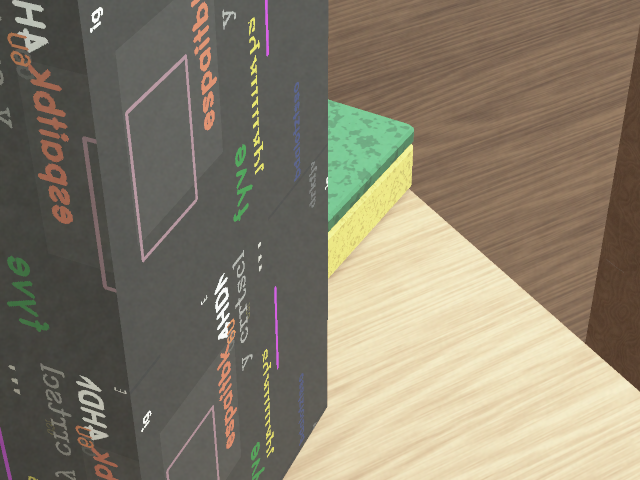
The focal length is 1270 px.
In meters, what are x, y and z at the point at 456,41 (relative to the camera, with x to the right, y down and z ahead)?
(0.197, -0.286, 1.838)

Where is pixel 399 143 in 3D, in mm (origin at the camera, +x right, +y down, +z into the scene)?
(26, -32, 418)

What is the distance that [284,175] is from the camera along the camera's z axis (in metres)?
0.28

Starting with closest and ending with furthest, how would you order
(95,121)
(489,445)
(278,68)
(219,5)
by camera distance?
(95,121) < (219,5) < (278,68) < (489,445)

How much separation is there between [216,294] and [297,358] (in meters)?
0.06

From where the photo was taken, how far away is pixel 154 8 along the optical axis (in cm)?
20.9

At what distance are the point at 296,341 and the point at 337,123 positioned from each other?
0.13 metres

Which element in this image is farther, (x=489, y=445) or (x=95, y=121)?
(x=489, y=445)

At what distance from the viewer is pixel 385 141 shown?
41.8 centimetres

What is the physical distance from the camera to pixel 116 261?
21.9cm

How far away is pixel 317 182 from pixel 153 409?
0.256ft

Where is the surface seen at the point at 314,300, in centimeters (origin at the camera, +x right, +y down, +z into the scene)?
(-0.1, 1.5, 32.3)

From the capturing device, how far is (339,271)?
15.96 inches

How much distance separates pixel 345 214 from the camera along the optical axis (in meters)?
0.40

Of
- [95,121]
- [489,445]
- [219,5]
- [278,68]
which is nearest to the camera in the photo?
[95,121]

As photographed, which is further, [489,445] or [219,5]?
[489,445]

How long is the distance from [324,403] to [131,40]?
171 mm

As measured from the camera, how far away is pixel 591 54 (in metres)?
1.81

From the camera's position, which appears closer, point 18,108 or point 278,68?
point 18,108

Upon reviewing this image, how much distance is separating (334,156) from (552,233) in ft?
3.63

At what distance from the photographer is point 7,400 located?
0.26 meters

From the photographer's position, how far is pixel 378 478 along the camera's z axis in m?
0.34

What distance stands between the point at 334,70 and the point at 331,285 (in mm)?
1397
